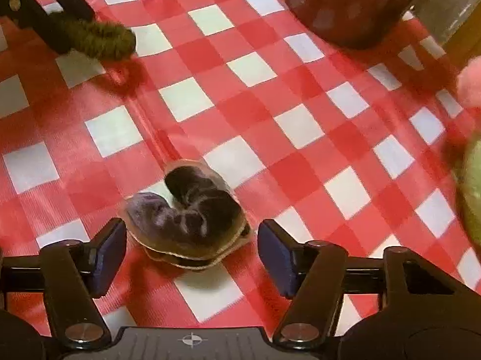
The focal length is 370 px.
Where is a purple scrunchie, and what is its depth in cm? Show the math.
Position in the image: (188, 217)
Edge pixels: (145, 250), (229, 189)
Apparent size = √((229 - 145)² + (250 - 189)²) = 104 px
Actual size ≈ 5.0 cm
Depth = focal length × actual size / apparent size = 370 × 5.0 / 104 = 17.8 cm
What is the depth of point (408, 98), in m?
0.271
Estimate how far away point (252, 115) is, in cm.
24.0
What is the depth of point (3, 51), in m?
0.235
